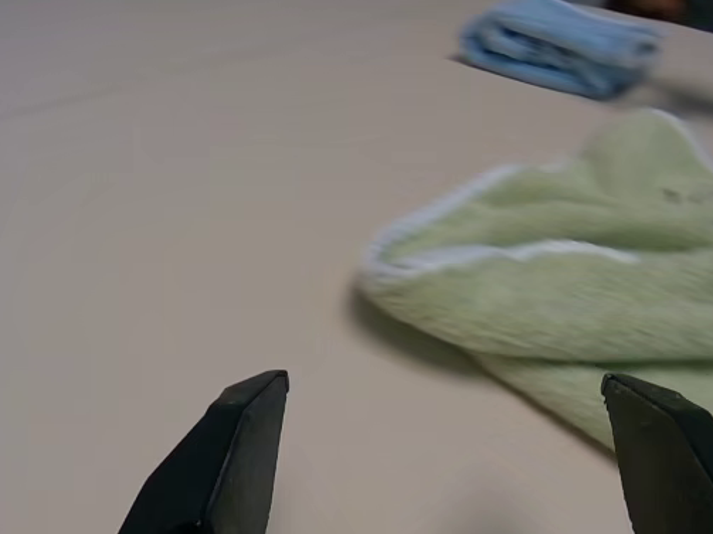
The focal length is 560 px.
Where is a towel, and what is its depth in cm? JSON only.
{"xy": [537, 40], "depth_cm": 46.6}
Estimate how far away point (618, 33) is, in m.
0.449
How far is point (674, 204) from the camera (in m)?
0.321
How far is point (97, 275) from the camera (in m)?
0.252
